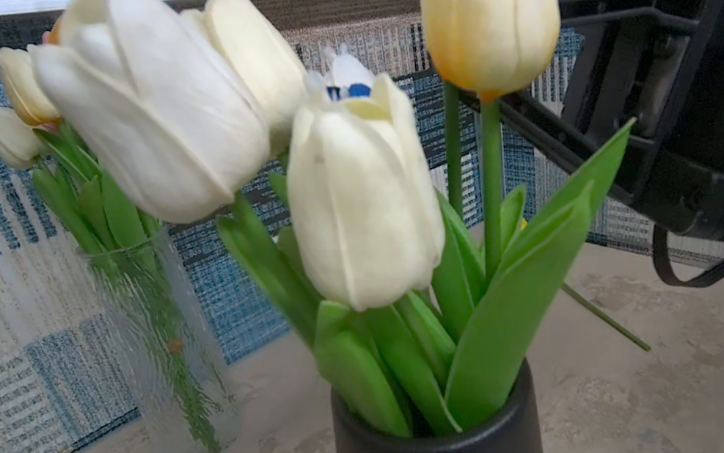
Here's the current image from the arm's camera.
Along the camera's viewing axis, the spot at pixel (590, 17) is 144 millimetres out.
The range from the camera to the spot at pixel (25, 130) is 399 millimetres.
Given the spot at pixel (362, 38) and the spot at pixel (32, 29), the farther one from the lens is the spot at pixel (362, 38).
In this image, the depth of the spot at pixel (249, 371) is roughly 591 millimetres.
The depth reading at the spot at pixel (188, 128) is 108 millimetres.
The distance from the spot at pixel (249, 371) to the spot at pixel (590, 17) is 536 millimetres.
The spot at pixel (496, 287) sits 120 millimetres from the camera.
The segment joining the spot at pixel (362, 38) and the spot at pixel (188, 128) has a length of 633 millimetres.
